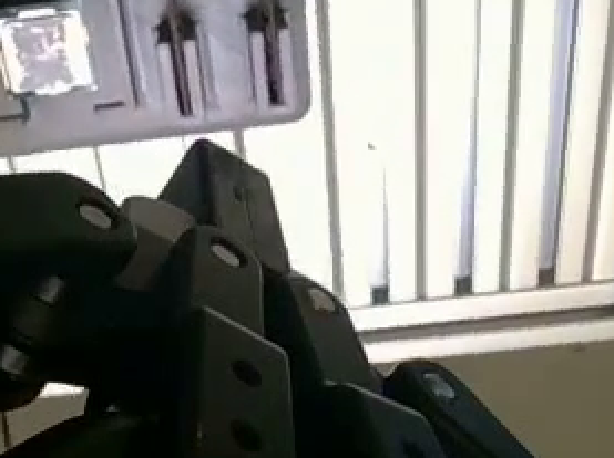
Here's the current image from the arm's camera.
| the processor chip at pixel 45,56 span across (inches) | 1.4 |
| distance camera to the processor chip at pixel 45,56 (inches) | 13.6 |
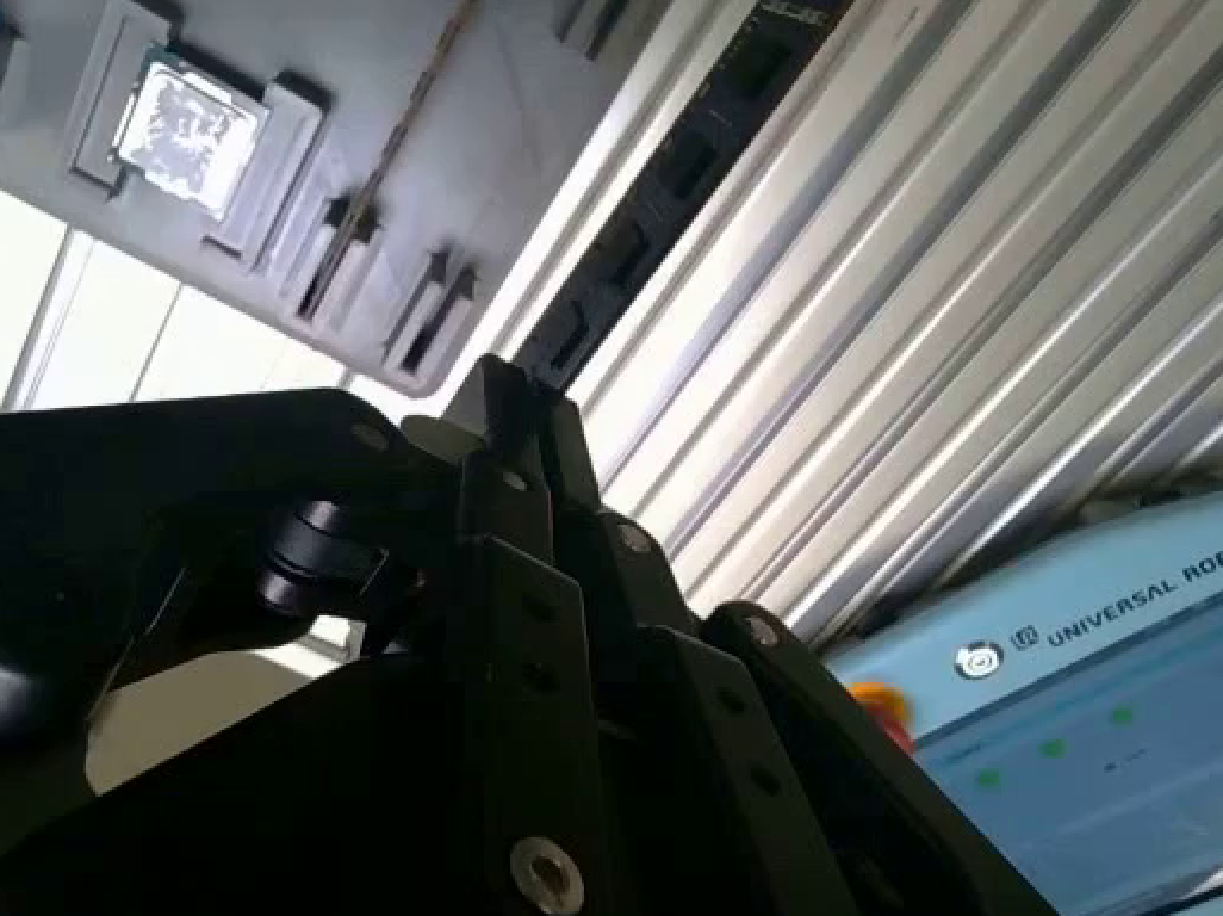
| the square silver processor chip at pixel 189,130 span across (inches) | 1.4 |
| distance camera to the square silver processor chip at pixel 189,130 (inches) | 10.6 |
